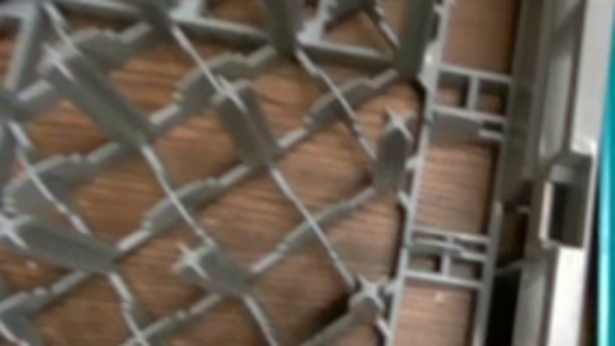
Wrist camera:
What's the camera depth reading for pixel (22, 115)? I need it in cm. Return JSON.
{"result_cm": 31.2}
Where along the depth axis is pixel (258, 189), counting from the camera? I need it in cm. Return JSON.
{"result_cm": 31.0}
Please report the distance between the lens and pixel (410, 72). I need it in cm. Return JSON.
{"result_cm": 29.9}
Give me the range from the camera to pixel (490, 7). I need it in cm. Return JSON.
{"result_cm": 32.1}
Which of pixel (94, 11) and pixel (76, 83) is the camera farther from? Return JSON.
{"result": "pixel (94, 11)"}
